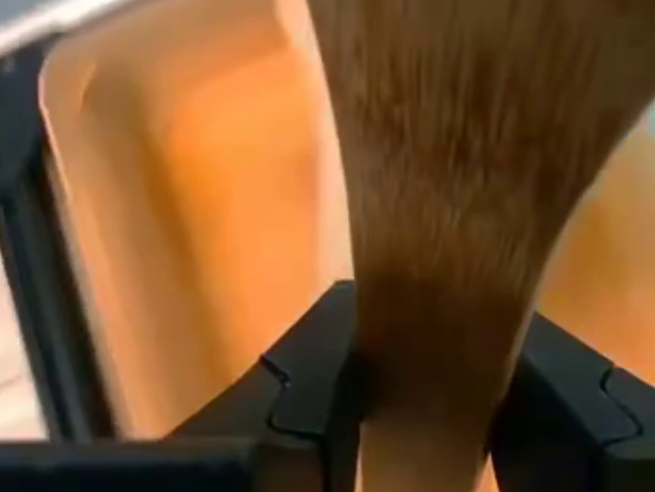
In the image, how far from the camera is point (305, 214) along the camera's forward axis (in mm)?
265

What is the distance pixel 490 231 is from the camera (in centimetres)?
6.3

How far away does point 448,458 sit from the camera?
0.087 m

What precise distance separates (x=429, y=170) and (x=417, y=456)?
0.150 feet

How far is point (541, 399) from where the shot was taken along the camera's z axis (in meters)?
0.070

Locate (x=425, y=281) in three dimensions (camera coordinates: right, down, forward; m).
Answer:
(0.011, 0.004, 0.069)

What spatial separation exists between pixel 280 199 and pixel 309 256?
0.028 m

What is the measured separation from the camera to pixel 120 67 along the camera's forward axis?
0.247 meters

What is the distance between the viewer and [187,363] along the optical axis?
0.260 metres

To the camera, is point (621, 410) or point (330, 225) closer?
point (621, 410)

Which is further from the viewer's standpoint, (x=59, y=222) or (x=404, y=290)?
(x=59, y=222)

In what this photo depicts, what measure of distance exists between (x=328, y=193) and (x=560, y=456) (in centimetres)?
20.1

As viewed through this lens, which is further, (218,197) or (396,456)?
(218,197)

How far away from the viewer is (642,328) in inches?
9.06

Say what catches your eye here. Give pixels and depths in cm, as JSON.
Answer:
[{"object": "pale wooden spatula", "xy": [509, 75], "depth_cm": 5.3}]

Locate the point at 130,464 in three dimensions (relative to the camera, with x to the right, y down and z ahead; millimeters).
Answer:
(-11, 12, 36)

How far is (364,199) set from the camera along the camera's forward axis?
67 millimetres
